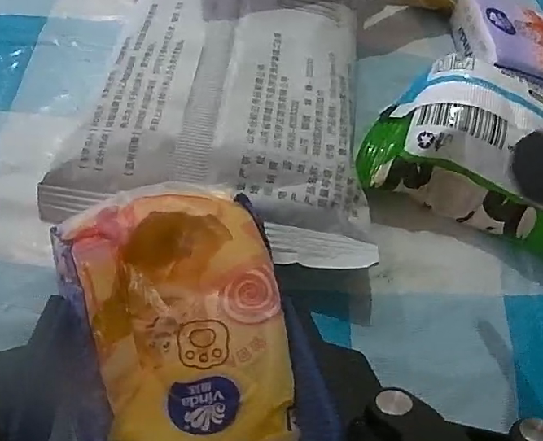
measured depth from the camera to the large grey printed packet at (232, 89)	148 millimeters.
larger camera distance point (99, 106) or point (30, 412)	Point (99, 106).
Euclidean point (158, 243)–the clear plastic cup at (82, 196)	No clear plastic cup in this image.
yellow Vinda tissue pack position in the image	(190, 342)
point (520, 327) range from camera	152 millimeters.
